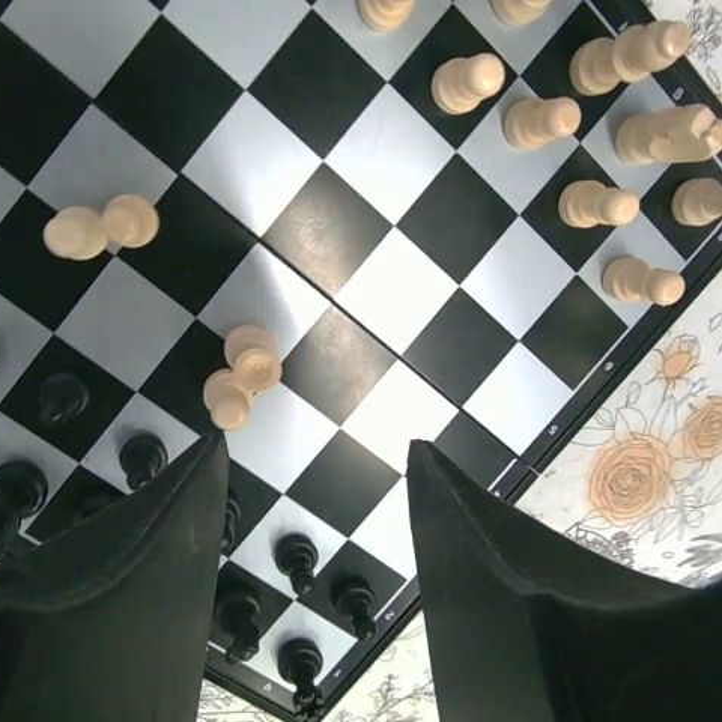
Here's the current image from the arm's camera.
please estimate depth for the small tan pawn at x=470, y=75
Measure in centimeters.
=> 18.5
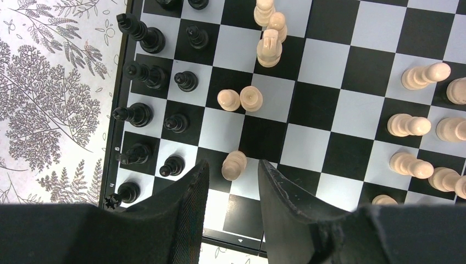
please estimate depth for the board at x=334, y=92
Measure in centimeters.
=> 17.3
